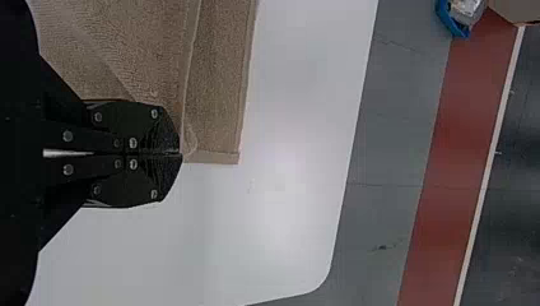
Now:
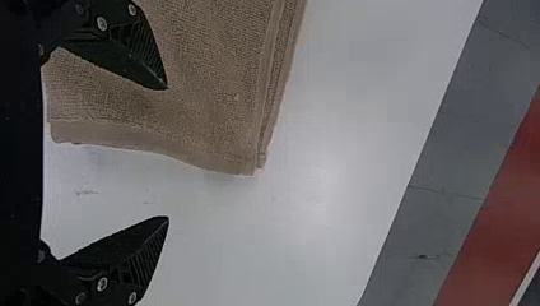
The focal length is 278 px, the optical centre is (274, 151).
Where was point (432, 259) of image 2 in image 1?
[390, 248]
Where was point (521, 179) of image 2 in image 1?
[447, 164]
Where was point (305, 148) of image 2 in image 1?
[267, 142]
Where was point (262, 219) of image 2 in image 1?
[242, 204]
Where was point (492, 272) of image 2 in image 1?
[440, 250]
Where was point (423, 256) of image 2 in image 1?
[383, 247]
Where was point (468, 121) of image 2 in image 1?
[396, 121]
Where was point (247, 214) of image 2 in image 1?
[230, 201]
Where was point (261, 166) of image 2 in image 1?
[236, 159]
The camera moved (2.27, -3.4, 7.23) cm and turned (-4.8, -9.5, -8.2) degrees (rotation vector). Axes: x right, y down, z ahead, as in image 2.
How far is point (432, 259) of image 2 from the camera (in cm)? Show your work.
Match in image 1: (390, 248)
Lens distortion: small
Without the rotation = (390, 248) rotated by (4.8, 9.5, 8.2) degrees = (429, 249)
Disparity in y = 249 − 259 = -10 px
Pixels from centre = 249 − 151 = 98 px
Depth = (focal length × move down − pixels from centre × move ahead) ÷ disparity = (278 × (-3.4) − 98 × 7.23) ÷ (-10) = (-945.2 − 708.54) ÷ (-10) = -1653.74 ÷ (-10) = 165.4 cm
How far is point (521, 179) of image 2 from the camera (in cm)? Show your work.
Match in image 1: (447, 164)
Lens distortion: small
Without the rotation = (447, 164) rotated by (4.8, 9.5, 8.2) degrees = (515, 172)
Disparity in y = 172 − 179 = -7 px, too small to triangulate
Depth by eye ≈ 168.9 cm
